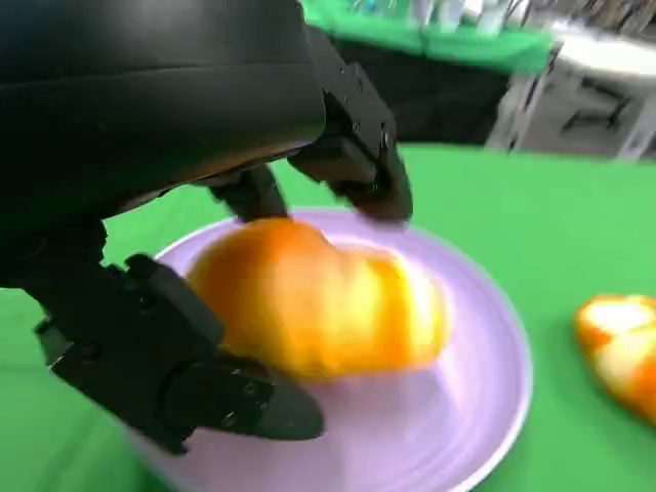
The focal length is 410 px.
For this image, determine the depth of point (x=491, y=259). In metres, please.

roughly 0.289 metres

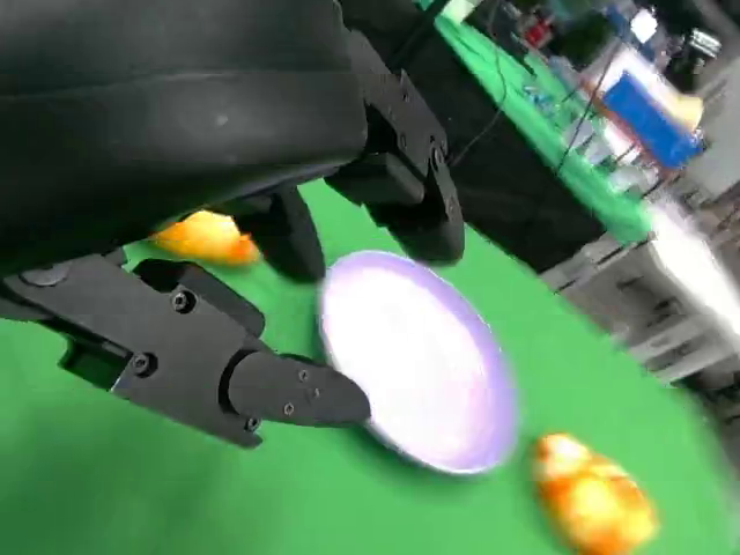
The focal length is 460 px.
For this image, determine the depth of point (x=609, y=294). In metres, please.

roughly 2.719 metres

